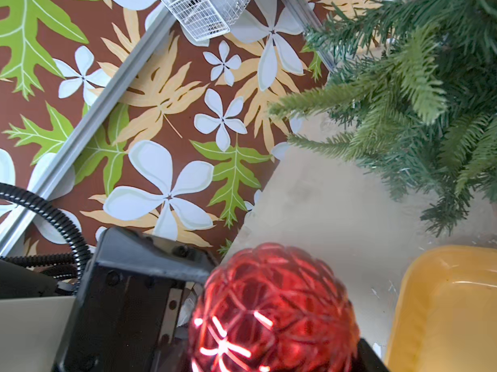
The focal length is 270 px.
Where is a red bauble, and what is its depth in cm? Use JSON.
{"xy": [272, 337], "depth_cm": 6.9}
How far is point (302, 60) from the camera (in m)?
0.819
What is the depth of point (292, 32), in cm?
78.2
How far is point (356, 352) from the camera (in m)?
0.078
